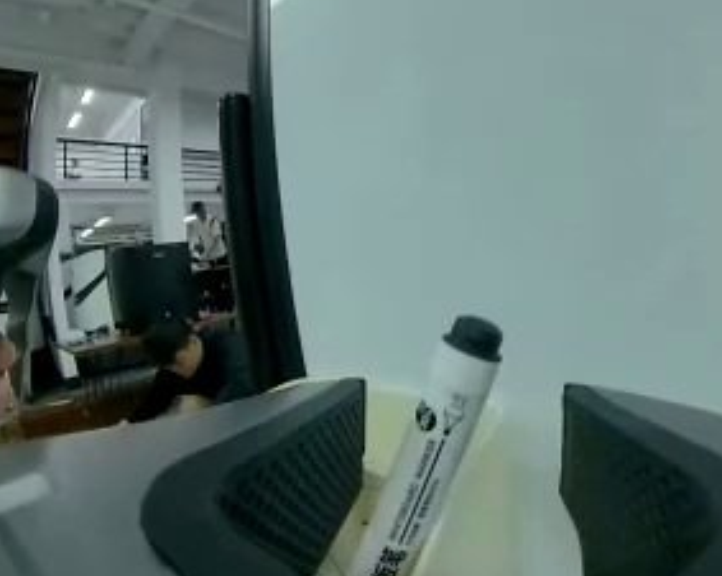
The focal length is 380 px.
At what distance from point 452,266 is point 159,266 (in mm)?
2399

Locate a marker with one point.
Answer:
[406, 482]

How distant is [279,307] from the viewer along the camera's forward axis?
22.3 cm

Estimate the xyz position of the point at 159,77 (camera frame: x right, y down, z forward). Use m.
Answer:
(-1.683, -1.566, 2.740)

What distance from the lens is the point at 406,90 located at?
0.494 feet

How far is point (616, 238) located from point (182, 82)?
354.8 cm

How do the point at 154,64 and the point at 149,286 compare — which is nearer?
the point at 149,286

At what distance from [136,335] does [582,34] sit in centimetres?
268.0

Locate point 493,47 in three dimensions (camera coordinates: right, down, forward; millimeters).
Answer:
(48, -92, 122)

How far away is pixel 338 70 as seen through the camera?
0.17 m

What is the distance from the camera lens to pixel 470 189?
0.462ft

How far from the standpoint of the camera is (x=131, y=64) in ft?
8.52

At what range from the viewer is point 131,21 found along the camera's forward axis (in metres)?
2.27

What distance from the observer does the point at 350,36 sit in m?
0.17

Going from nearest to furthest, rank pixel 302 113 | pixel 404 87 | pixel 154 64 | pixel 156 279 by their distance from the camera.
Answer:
pixel 404 87
pixel 302 113
pixel 156 279
pixel 154 64

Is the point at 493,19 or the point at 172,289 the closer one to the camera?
the point at 493,19

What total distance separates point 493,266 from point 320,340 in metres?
0.11

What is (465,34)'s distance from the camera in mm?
128
